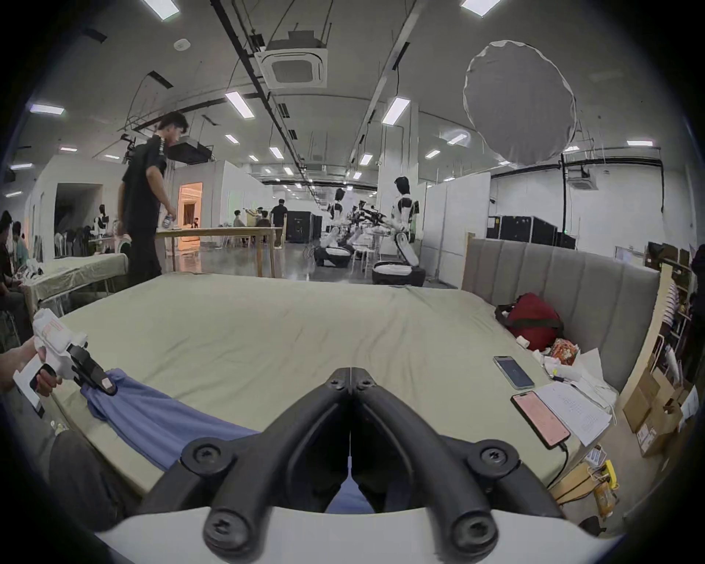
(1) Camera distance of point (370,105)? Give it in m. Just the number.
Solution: 4.081
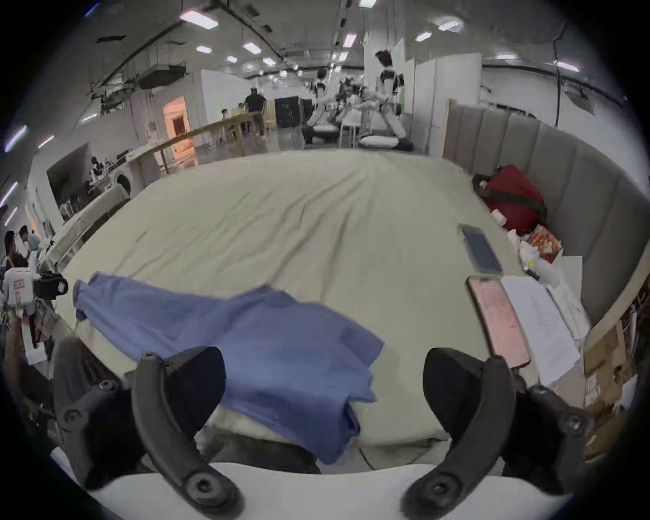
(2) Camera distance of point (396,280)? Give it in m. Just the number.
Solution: 0.272
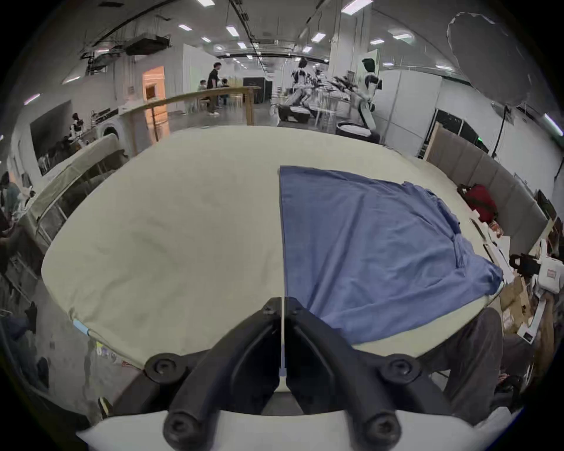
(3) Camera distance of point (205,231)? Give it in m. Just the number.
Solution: 0.280
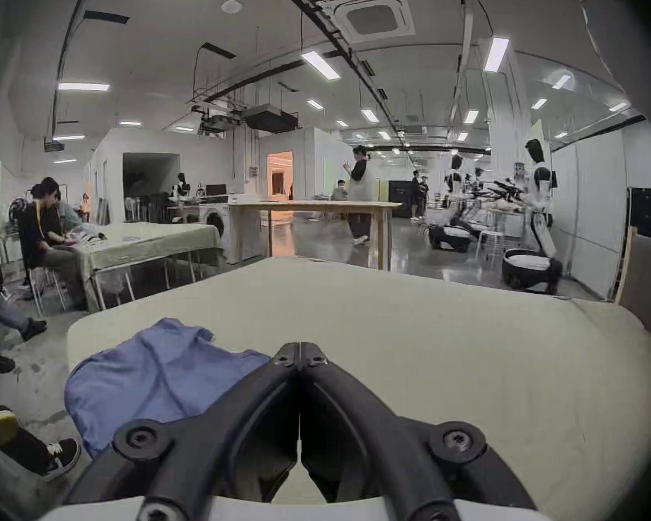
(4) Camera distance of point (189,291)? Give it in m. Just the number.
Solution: 0.796
